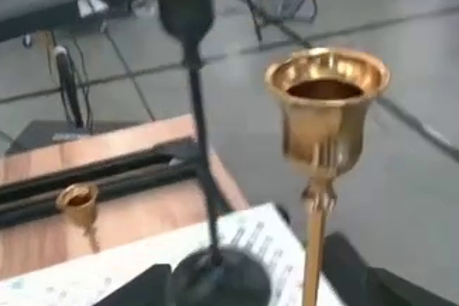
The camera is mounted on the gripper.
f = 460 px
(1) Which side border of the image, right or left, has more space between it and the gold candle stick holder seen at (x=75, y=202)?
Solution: right
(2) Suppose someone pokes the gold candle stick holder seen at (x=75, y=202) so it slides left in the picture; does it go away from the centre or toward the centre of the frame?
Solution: away from the centre
